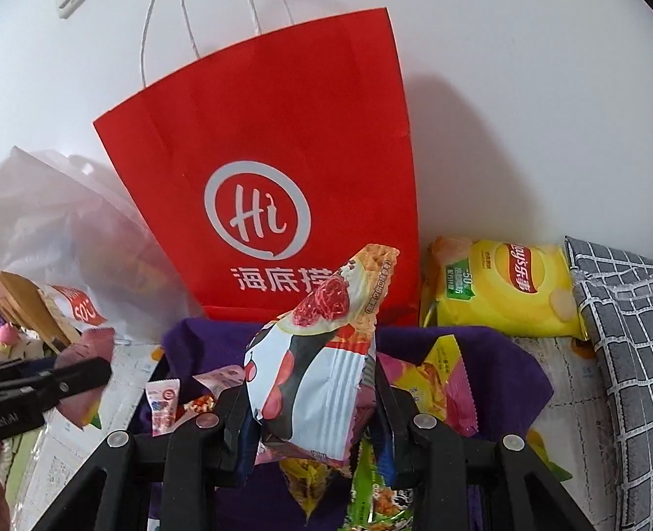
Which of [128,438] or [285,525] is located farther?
[285,525]

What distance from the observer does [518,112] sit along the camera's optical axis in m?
0.229

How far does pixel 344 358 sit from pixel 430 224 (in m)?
0.285

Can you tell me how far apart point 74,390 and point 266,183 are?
7.03 inches

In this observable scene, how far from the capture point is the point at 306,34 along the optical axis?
0.120 meters

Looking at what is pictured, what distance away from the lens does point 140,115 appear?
16.3cm

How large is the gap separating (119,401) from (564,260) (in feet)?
1.816

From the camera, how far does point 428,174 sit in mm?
293

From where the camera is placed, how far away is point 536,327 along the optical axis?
0.758 ft

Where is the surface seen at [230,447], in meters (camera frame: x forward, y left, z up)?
(0.066, 0.025, -0.048)

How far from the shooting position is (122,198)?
0.293 metres

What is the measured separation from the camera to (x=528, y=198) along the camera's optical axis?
281 millimetres

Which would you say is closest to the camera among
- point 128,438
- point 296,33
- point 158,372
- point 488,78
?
point 128,438

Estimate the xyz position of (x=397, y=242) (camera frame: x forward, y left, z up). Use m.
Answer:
(0.200, -0.048, 0.016)

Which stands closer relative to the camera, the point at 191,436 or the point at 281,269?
the point at 191,436

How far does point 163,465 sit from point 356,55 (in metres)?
0.180

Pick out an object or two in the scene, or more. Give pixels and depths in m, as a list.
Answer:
- panda-print packet (315, 370): 0.074 m

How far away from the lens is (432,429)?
70 millimetres
